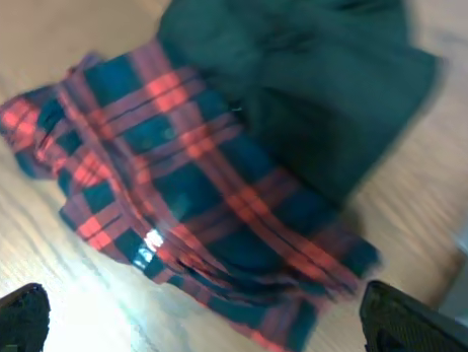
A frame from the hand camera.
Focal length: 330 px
**Question:** In which direction and by how much should the end effector translate sideways to align with the black garment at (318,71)?
**Answer:** Right 12.0 cm

**Question:** Is the red plaid shirt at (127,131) on the gripper's right or left side?
**Answer:** Left

